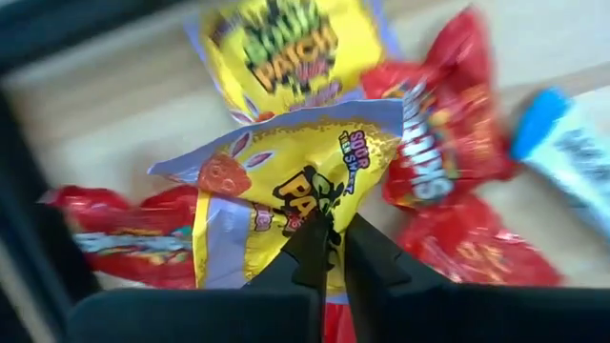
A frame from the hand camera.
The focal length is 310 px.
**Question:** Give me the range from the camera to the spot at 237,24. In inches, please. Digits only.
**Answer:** 5.4

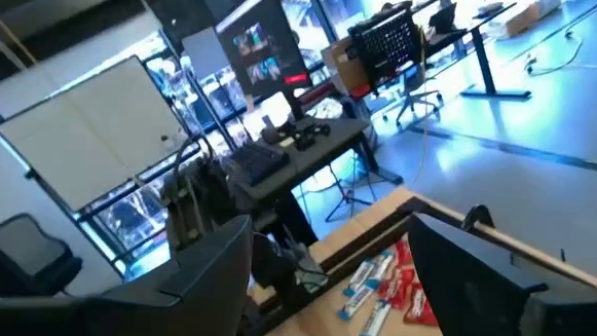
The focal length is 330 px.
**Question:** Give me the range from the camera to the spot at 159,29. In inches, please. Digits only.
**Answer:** 128.8

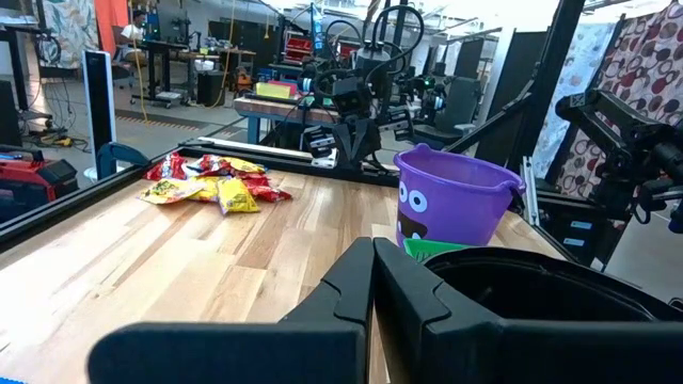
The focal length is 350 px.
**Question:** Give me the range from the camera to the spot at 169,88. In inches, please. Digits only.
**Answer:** 199.1

